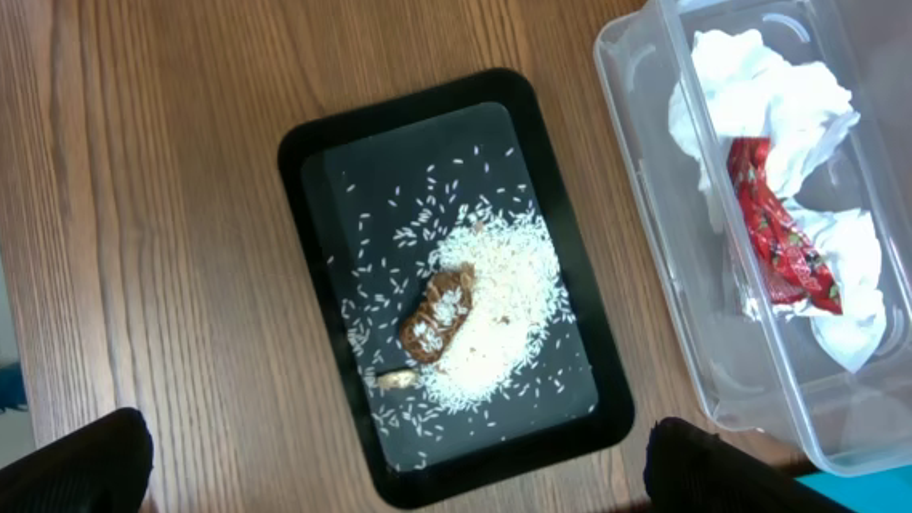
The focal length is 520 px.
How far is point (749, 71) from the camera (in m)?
0.379
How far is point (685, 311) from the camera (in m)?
0.393
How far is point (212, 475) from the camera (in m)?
0.384
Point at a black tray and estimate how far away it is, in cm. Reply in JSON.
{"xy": [358, 154], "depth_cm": 39.6}
